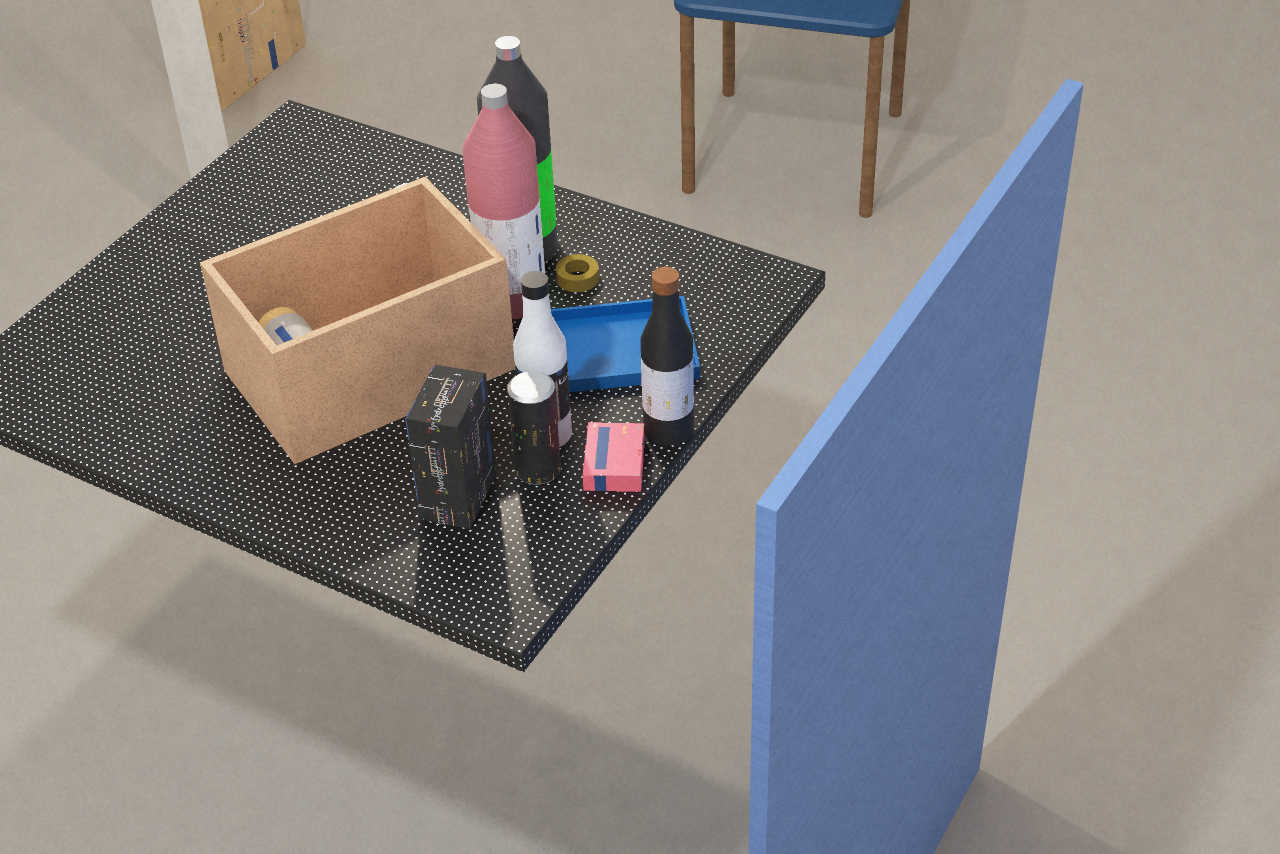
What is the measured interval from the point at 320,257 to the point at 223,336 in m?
0.15

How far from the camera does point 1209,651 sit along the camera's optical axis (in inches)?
124.29

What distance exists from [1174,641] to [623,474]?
1.35m

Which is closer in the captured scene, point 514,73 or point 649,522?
point 514,73

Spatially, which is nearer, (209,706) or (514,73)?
(514,73)

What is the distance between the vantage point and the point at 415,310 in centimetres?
223.3

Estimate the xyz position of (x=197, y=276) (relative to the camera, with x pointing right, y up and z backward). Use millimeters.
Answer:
(-578, 197, -2532)

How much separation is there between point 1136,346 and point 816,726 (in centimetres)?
190.6

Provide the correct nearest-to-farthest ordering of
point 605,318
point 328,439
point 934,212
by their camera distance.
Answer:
point 328,439 → point 605,318 → point 934,212

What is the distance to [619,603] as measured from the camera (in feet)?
10.72

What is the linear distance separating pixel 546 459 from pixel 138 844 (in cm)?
114.7

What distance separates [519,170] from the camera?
2.31 metres

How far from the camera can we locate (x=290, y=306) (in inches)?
93.59

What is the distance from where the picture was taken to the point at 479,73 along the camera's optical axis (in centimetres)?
448.0

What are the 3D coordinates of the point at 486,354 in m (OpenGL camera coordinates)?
(-0.185, 0.087, -2.339)

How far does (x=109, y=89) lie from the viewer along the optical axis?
4471 millimetres

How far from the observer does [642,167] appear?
4.19 m
